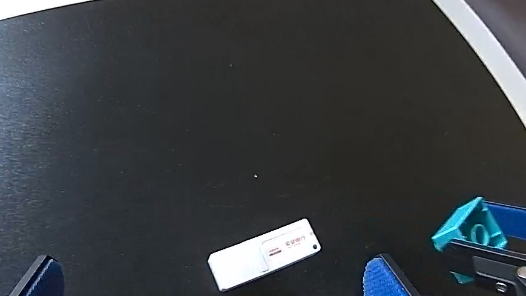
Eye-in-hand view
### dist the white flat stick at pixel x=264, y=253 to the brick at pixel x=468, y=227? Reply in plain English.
It's about 10.7 cm.

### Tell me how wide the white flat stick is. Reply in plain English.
My estimate is 2.0 cm.

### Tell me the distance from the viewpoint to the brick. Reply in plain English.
15.3 cm, roughly.

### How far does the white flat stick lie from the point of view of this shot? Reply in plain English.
I'd estimate 18.1 cm.

